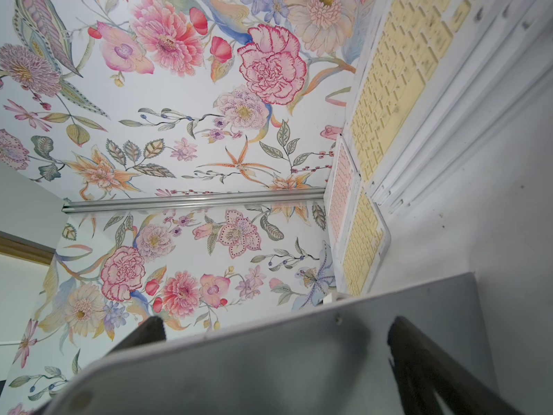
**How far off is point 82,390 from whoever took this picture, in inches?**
2.4 in

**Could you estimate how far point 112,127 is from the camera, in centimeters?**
55.6 cm

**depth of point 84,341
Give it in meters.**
0.692 m

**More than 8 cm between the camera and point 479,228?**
yes

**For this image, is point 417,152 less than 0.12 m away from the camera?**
no

